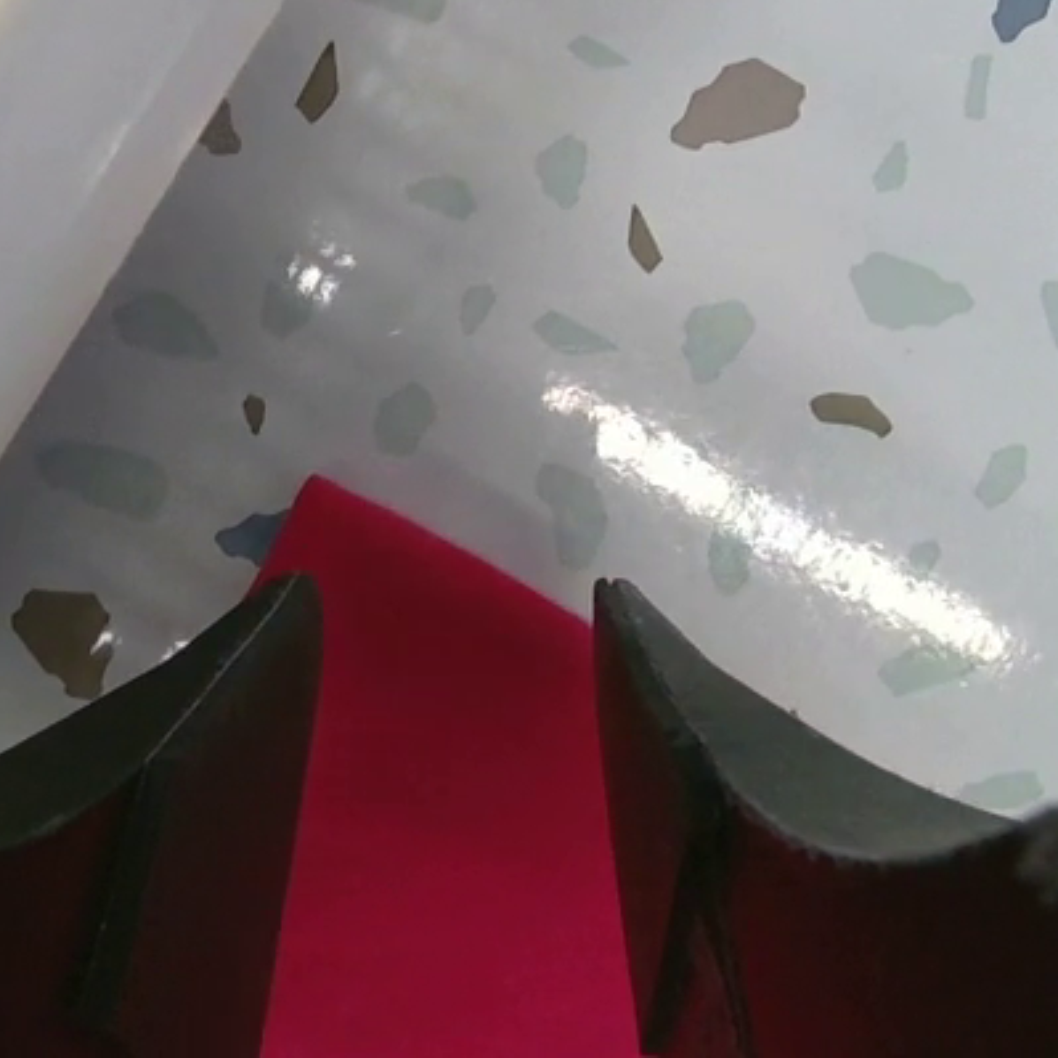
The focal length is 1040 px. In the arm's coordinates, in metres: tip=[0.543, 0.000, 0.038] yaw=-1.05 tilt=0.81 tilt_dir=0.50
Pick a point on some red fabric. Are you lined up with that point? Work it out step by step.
Red fabric: at (449, 932)
Spot straight below the gripper: (455, 576)
Error right in the image ≈ 0.000 m
Error up in the image ≈ -0.061 m
Image right, in the arm's axes = (cos(yaw), sin(yaw)) = (cos(-1.05), sin(-1.05)) = (0.498, -0.867)
Image up, in the arm's axes = (-sin(yaw), cos(yaw)) = (0.867, 0.498)
Move = error right × image right + error up × image up = 0.000 × (0.498, -0.867) + (-0.061) × (0.867, 0.498) = (-0.053, -0.030) m
New position = tip + move = (0.543, 0.000) + (-0.053, -0.030) = (0.490, -0.030) m
Length of the move = √((-0.053)² + (-0.030)²) = 0.061 m
Lined up (within 0.02 m)? 0.061 ≥ 0.02, so no
